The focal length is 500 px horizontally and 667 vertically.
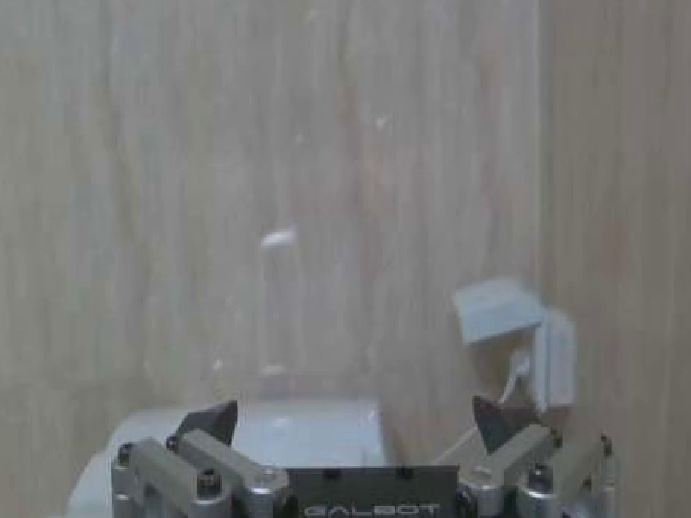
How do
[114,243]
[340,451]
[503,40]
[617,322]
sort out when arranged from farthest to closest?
1. [114,243]
2. [503,40]
3. [340,451]
4. [617,322]

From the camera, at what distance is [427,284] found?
80.3 cm

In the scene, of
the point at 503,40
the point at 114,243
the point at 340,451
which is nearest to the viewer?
the point at 340,451

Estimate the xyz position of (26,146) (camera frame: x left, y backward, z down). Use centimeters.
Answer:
(55.4, -84.6, -14.6)

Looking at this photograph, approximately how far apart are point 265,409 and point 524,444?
63.8 cm

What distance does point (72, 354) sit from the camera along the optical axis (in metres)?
0.872

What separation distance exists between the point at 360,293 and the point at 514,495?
67.6 centimetres

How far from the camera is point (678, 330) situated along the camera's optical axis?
0.427 metres

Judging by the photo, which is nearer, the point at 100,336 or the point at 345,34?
the point at 345,34

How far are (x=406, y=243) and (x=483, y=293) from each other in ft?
0.486

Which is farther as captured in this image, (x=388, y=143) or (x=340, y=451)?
(x=388, y=143)

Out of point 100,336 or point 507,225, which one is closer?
point 507,225

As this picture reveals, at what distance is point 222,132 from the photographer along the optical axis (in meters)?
0.810

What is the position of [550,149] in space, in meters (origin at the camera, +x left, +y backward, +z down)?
(-0.298, -0.724, -0.120)

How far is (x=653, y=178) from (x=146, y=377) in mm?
784

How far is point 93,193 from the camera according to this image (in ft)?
2.760

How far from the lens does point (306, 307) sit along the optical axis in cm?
82.7

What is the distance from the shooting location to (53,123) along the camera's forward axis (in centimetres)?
83.8

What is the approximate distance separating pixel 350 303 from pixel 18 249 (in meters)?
0.592

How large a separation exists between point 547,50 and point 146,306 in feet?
2.337

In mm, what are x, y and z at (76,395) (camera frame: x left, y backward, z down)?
(484, -877, 184)

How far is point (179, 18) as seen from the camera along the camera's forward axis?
31.52 inches

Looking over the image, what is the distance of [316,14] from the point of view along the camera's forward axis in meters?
0.780
